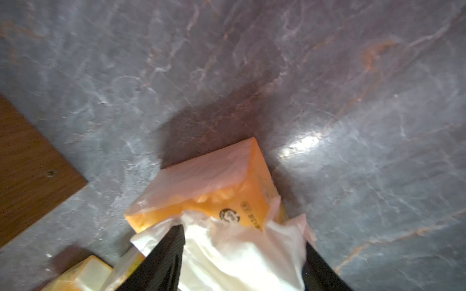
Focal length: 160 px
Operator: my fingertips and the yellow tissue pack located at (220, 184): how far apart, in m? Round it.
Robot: 0.03
